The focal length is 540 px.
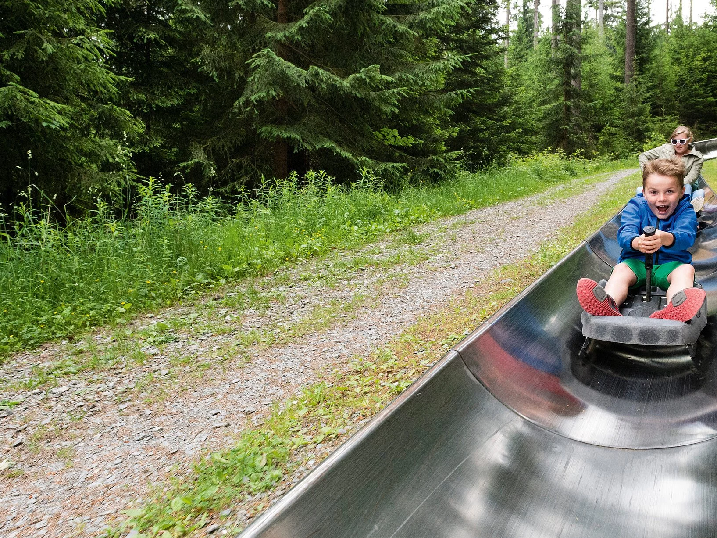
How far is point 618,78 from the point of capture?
27.4 m

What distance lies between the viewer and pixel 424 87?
31.2 ft

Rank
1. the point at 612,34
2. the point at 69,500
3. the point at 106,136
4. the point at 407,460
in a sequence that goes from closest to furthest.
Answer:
the point at 407,460
the point at 69,500
the point at 106,136
the point at 612,34

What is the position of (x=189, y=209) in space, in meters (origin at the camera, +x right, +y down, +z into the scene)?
(-2.01, -0.71, 6.90)

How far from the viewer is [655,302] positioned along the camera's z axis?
3.37 m

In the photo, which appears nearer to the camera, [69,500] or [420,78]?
[69,500]

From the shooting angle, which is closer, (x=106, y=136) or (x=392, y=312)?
(x=392, y=312)

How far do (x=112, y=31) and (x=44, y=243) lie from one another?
137 inches

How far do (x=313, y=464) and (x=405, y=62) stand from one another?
846 centimetres

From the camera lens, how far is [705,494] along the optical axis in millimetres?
1727

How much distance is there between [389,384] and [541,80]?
22.9m

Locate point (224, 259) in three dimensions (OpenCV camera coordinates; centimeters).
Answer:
(-140, -9, 598)

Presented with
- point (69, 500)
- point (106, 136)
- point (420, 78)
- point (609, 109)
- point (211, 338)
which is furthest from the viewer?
point (609, 109)

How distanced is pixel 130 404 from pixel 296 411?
102 cm

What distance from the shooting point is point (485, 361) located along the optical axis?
2296mm

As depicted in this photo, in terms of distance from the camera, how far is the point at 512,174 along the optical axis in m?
14.6

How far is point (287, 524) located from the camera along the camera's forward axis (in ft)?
4.41

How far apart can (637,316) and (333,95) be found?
7532mm

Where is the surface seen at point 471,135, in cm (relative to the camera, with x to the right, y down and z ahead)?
(312, -363, 1472)

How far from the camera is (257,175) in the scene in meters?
9.65

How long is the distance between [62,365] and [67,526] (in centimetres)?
187

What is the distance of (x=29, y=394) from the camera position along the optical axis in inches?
136

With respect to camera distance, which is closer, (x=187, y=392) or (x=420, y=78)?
(x=187, y=392)
